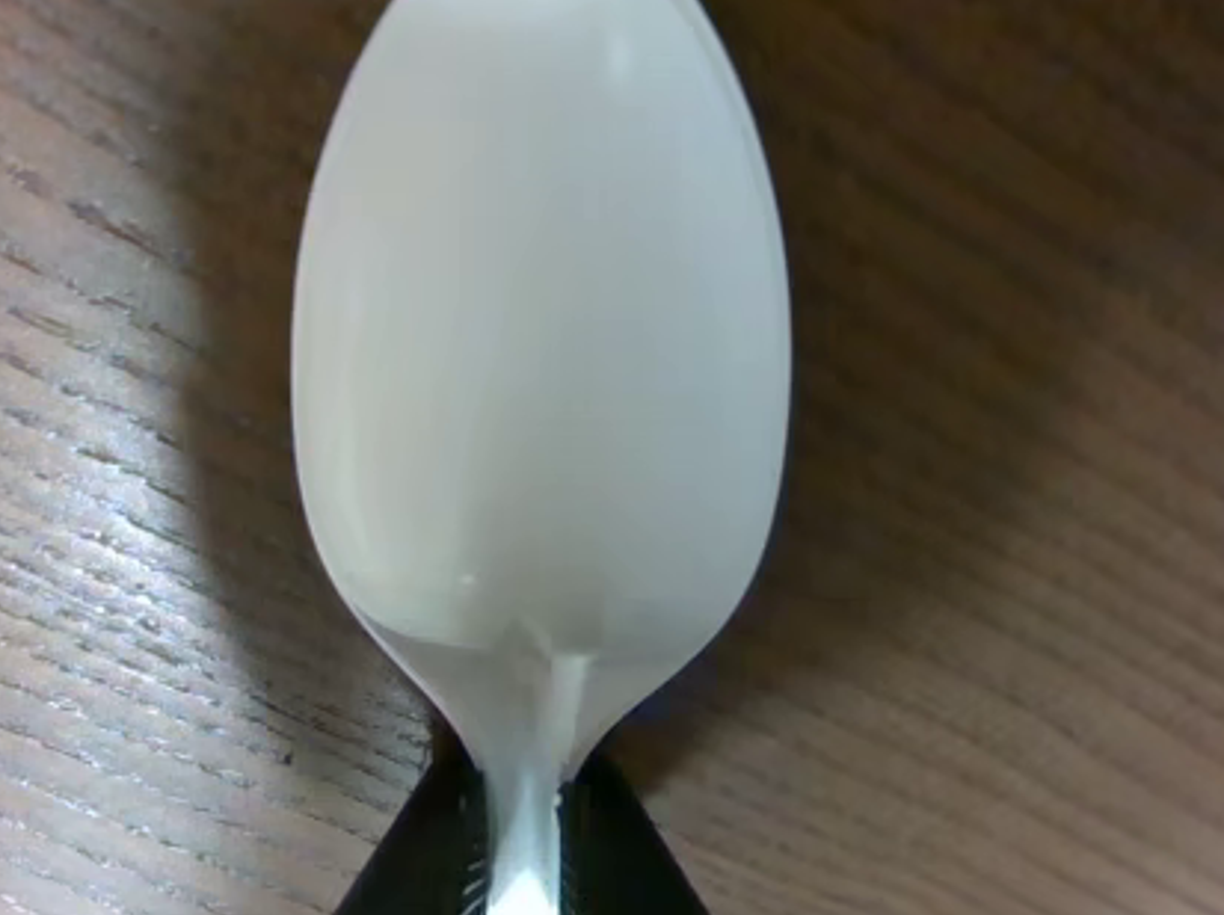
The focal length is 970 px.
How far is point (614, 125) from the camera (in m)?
0.07
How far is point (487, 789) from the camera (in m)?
0.09
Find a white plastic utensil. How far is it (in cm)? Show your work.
Location: (540, 312)
Endpoints: (300, 464), (780, 464)
Size in the image = 780 - 300 = 480 px
Actual size ≈ 3.8 cm
Distance from the camera = focal length · actual size / size in the image = 970 · 3.8 / 480 = 7.7 cm
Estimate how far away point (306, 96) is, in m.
0.07
